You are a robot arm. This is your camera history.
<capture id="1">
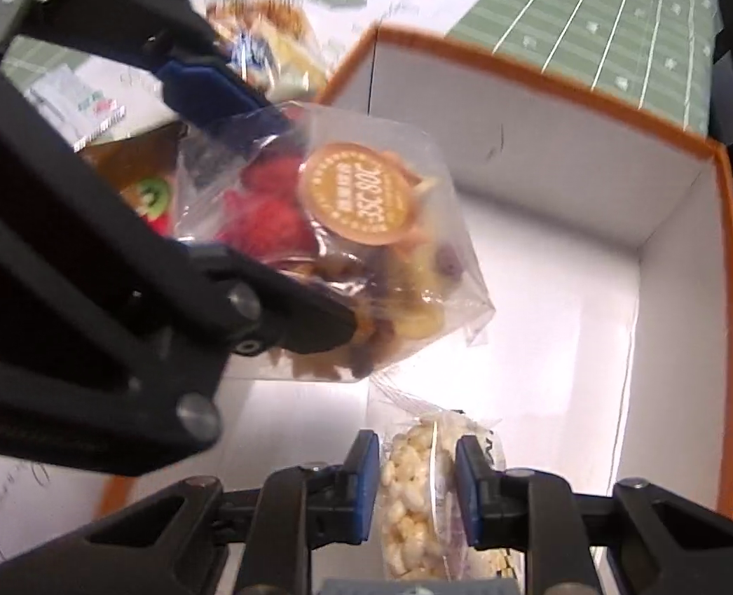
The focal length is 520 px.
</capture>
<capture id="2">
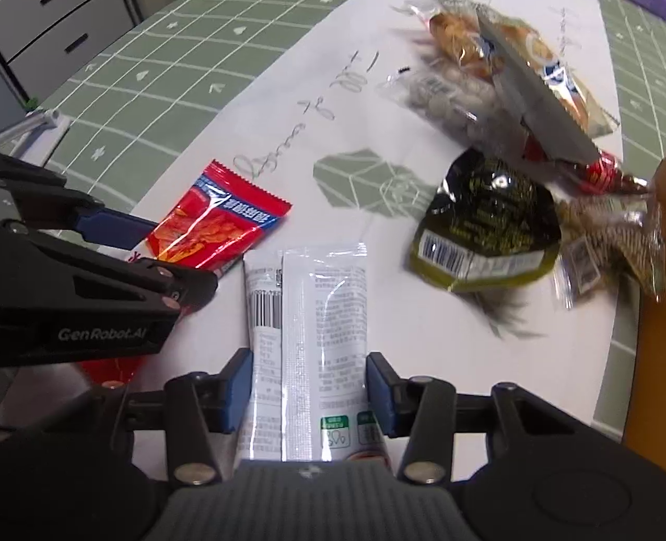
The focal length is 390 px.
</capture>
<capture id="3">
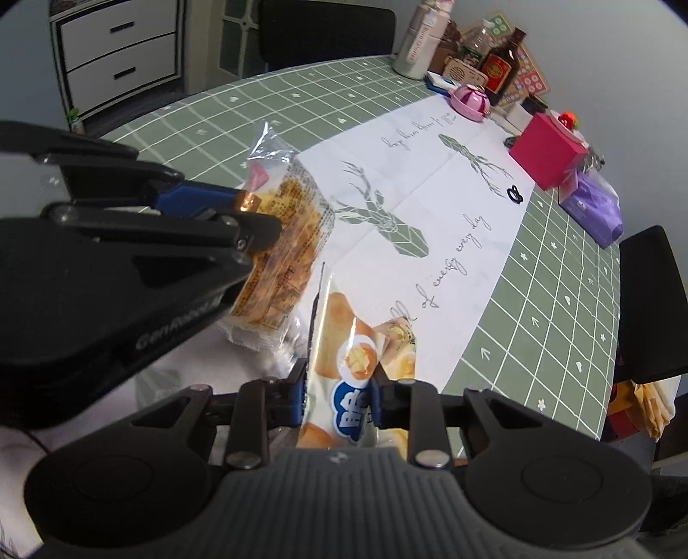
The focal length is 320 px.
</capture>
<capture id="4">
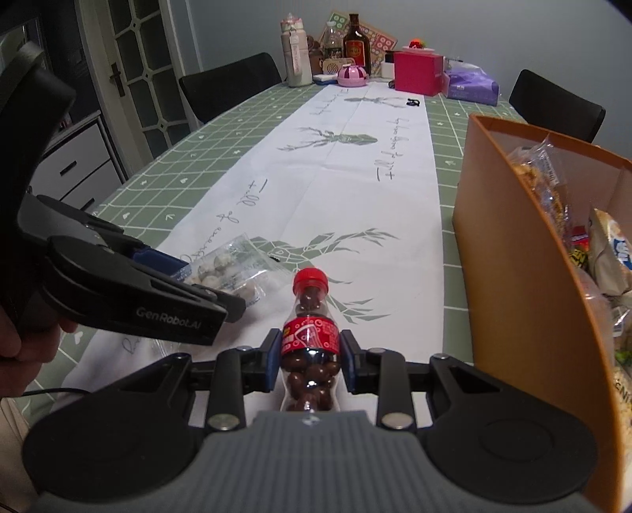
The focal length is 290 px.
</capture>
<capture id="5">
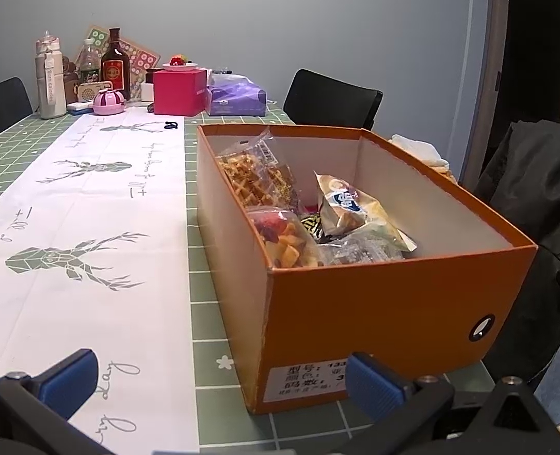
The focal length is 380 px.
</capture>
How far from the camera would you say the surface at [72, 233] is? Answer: about 40.3 cm
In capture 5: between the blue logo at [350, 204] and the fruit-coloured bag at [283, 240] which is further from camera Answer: the blue logo
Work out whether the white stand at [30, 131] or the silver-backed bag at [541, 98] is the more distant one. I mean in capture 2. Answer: the white stand
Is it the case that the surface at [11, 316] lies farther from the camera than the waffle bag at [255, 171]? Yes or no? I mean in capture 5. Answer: no
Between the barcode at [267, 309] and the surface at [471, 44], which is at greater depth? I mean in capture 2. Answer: the surface at [471, 44]
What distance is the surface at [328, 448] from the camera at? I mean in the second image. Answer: about 12.5 cm
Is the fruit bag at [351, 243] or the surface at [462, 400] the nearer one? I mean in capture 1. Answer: the fruit bag at [351, 243]
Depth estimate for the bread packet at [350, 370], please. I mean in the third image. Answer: about 11.8 cm
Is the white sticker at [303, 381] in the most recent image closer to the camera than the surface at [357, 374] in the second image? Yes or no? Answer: no
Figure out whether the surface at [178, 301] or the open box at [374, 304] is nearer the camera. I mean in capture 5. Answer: the open box at [374, 304]
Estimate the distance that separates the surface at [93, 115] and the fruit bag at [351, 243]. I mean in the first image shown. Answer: about 37.1 cm
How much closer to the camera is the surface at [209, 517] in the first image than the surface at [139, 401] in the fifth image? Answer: 14.6 cm
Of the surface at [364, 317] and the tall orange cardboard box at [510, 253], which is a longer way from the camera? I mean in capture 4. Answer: the surface at [364, 317]
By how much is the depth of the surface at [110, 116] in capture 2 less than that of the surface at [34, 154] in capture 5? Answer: 37.0 cm
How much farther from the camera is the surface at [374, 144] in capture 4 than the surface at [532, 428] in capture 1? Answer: 15.7 cm
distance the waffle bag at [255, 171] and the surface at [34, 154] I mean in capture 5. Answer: about 52.6 cm
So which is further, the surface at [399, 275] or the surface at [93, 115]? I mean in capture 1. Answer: the surface at [93, 115]
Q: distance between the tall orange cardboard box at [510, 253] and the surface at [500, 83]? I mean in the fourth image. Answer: about 107.6 cm
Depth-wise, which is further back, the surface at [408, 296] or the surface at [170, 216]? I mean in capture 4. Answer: the surface at [170, 216]
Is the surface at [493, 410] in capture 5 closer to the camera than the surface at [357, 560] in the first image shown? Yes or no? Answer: yes
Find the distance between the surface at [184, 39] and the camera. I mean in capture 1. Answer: about 11.2 cm
